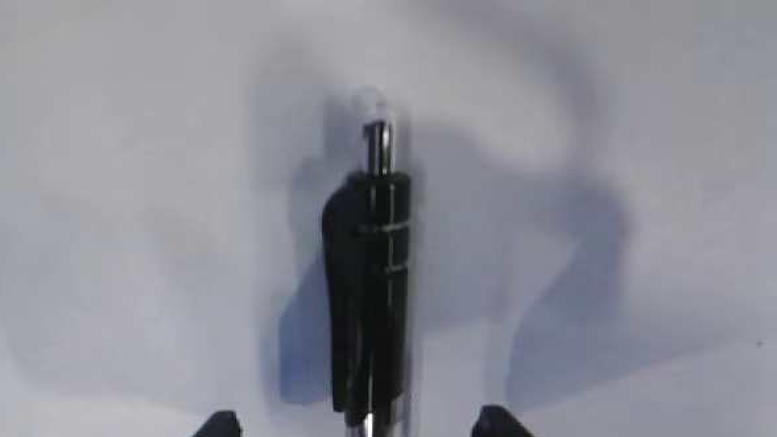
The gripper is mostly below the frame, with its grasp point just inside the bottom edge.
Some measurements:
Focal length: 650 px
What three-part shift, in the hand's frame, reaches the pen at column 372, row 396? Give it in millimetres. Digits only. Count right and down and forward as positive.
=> [4, -4, 4]
